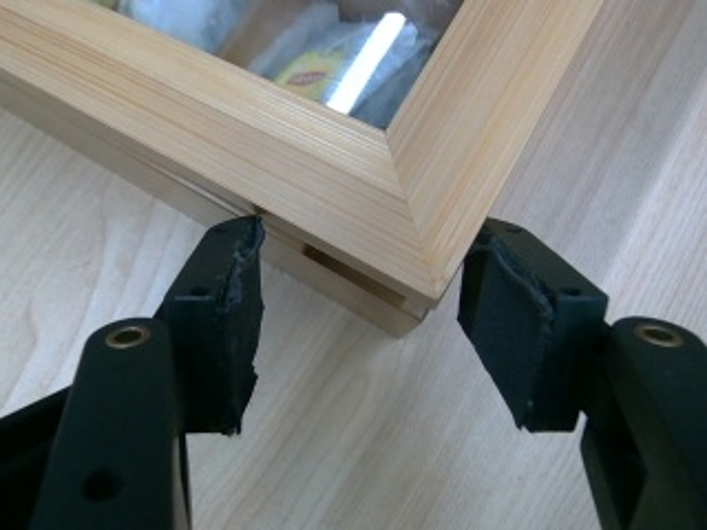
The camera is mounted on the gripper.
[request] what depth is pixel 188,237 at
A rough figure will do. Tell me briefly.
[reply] From the viewpoint of this photo, pixel 188,237 is 19 cm away.
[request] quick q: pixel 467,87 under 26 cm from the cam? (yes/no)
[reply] yes
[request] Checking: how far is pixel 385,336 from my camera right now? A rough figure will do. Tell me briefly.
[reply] The range from the camera to pixel 385,336 is 18 cm.
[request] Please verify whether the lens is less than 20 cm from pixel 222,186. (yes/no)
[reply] yes
